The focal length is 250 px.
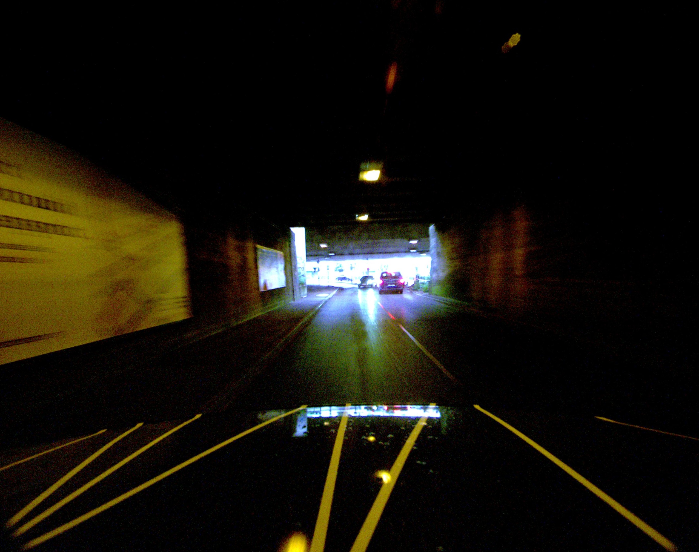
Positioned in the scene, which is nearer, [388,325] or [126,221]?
[126,221]

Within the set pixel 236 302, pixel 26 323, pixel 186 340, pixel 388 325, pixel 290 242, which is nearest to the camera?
pixel 26 323

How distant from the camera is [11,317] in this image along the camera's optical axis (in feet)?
8.45

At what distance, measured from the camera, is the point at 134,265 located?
4.07m

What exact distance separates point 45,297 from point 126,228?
1497 millimetres

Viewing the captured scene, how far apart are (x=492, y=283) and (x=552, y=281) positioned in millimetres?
2721

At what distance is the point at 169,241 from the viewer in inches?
193

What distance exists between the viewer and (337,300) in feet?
55.3

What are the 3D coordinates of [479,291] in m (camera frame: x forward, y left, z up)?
(9.94, -5.19, -0.62)

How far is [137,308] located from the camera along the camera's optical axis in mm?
4068

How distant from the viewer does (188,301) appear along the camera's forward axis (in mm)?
5439

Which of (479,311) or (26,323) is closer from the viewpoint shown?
(26,323)

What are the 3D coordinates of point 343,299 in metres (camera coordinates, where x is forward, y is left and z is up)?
(17.41, 0.41, -1.63)

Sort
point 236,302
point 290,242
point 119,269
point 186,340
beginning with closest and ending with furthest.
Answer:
point 119,269 < point 186,340 < point 236,302 < point 290,242

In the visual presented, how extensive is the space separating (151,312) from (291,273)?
1042cm

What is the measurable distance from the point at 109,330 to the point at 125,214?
1824 millimetres

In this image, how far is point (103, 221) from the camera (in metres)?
3.62

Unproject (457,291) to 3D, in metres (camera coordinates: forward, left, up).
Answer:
(12.13, -5.24, -0.75)

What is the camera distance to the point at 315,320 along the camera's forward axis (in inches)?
381

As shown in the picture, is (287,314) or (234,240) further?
(287,314)

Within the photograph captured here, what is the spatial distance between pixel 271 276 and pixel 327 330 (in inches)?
178

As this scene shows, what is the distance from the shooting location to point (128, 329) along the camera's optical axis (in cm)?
386

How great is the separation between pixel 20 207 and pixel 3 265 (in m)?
0.68
